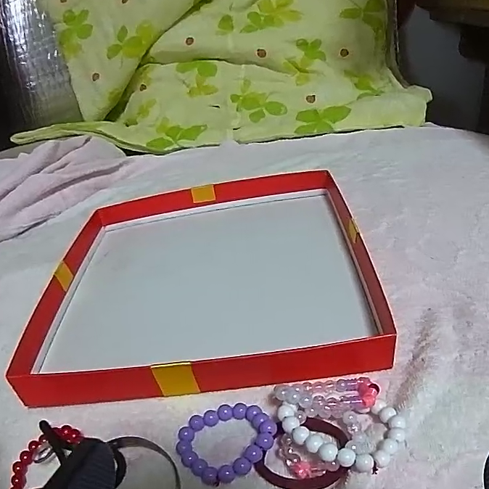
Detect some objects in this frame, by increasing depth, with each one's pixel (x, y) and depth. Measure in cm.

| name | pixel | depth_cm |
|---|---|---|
| white bead bracelet | [360, 454] | 22.8 |
| purple bead bracelet | [265, 426] | 24.2 |

